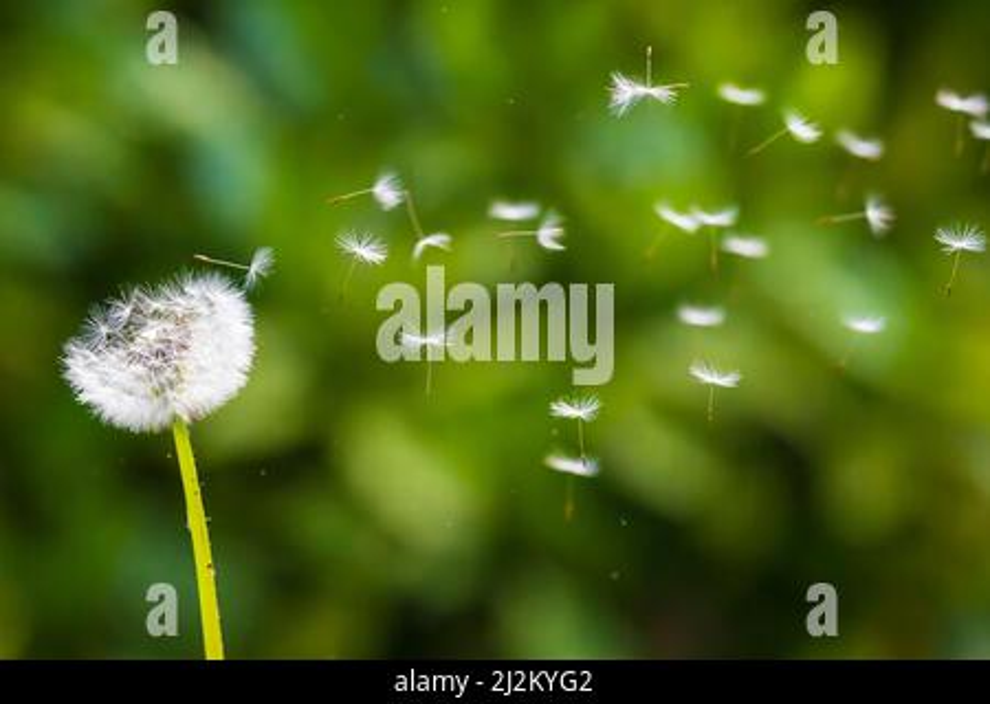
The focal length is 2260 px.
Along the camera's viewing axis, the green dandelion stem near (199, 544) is 0.52 m out.
